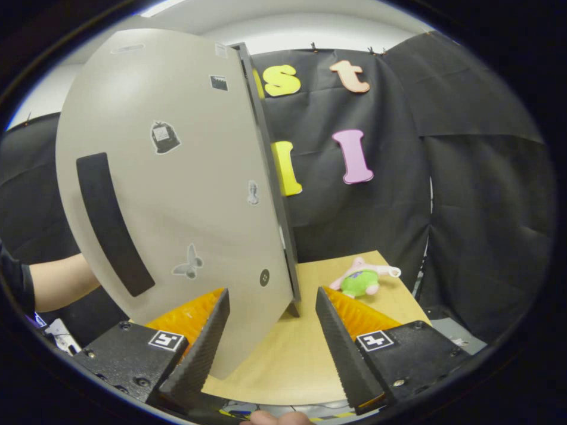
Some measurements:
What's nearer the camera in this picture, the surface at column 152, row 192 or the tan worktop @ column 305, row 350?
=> The surface at column 152, row 192 is the nearer one.
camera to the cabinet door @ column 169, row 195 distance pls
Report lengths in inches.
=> 7 in.
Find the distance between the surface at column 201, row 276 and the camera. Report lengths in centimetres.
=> Its depth is about 20 cm.
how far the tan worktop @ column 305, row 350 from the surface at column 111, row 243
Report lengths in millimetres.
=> That's roughly 489 mm.
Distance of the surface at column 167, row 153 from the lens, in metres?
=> The surface at column 167, row 153 sits about 0.17 m away.
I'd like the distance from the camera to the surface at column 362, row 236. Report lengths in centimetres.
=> It's 88 cm away.
